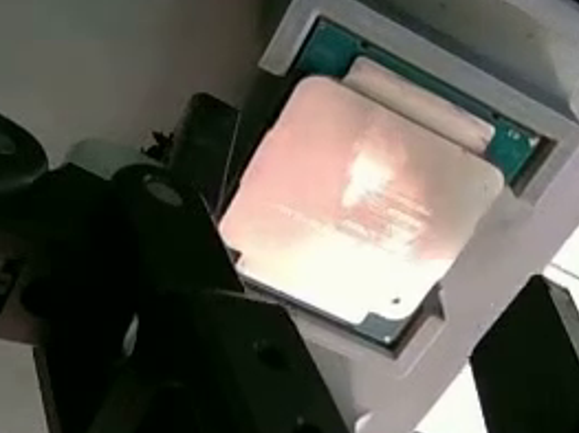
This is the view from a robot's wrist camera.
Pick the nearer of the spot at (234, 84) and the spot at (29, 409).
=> The spot at (234, 84)
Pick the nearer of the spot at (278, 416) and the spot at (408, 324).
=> The spot at (278, 416)
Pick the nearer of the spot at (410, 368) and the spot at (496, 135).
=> The spot at (496, 135)
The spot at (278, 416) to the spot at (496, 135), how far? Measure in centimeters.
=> Approximately 9.4 cm
